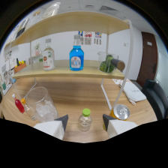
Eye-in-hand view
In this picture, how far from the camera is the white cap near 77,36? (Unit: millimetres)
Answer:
135 millimetres.
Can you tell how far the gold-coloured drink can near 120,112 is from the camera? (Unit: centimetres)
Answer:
13.4 centimetres.
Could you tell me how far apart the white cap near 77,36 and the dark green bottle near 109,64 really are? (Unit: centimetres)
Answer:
11.0 centimetres.
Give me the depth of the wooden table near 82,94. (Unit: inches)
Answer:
13.4 inches.
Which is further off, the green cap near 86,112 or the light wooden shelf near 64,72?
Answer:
The light wooden shelf.
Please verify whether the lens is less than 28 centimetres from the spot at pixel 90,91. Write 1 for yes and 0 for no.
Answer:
0
